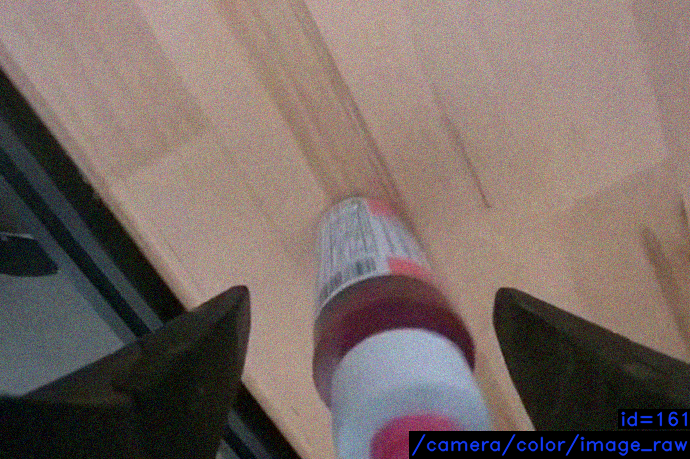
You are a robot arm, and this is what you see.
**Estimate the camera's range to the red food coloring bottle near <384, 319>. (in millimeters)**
91

